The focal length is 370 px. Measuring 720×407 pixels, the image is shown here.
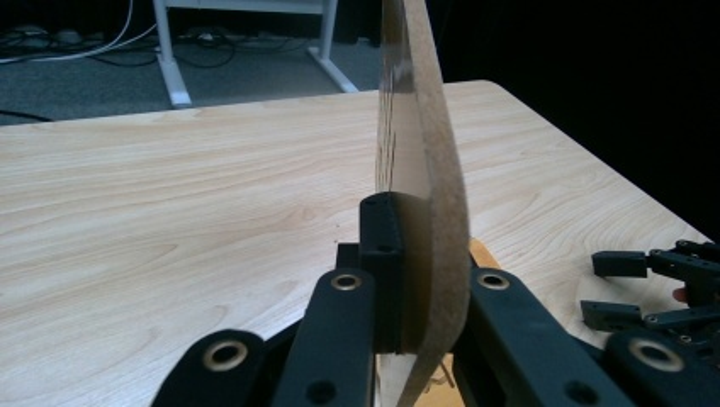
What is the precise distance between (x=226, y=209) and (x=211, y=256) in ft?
0.157

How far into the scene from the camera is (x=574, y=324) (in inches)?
11.68

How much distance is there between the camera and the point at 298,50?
6.225 ft

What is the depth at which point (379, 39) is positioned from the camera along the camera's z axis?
7.381 feet

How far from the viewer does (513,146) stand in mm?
473

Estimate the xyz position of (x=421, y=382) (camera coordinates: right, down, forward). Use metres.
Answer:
(0.012, 0.035, 0.073)

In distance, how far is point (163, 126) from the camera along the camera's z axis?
1.165 ft

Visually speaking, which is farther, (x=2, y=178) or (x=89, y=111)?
(x=89, y=111)

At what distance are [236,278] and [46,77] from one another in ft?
5.181

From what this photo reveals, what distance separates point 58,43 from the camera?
58.06 inches

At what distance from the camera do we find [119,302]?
9.10 inches

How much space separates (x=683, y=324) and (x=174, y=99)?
1.502 metres

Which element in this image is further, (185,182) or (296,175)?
(296,175)

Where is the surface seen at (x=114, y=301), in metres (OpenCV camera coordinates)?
(-0.156, 0.062, 0.232)

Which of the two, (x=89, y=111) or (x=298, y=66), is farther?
(x=298, y=66)

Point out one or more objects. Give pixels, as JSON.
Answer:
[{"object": "board", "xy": [425, 153]}]

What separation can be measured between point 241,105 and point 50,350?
11.06 inches

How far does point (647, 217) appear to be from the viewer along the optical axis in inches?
16.79
